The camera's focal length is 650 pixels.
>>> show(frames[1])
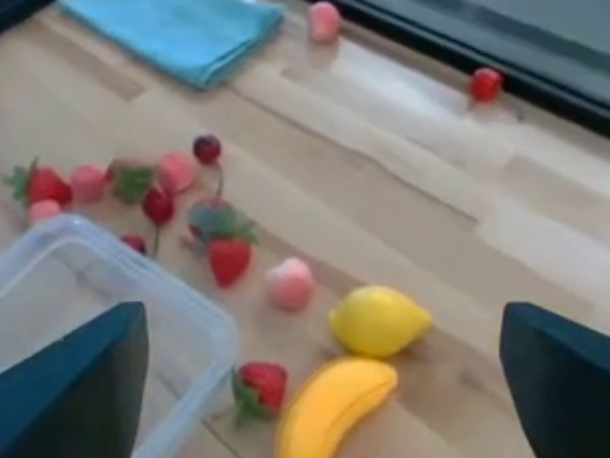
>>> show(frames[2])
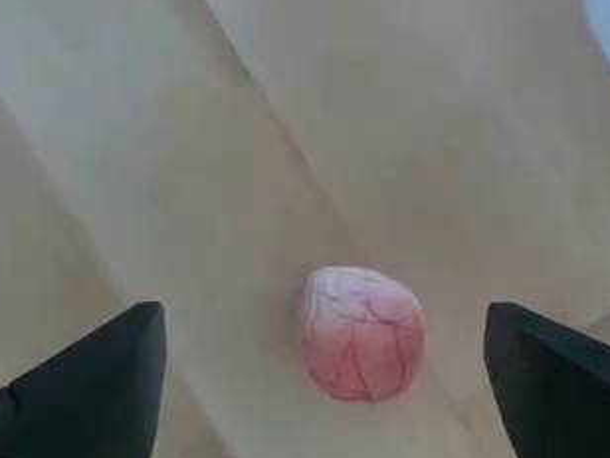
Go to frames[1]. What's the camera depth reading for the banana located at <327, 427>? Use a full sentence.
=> The depth of the banana located at <327, 427> is 361mm.
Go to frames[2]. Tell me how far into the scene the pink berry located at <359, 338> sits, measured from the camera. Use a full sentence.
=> The range from the camera to the pink berry located at <359, 338> is 113mm.
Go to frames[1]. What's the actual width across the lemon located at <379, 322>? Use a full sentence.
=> To grasp the lemon located at <379, 322>, the gripper must open about 50mm.
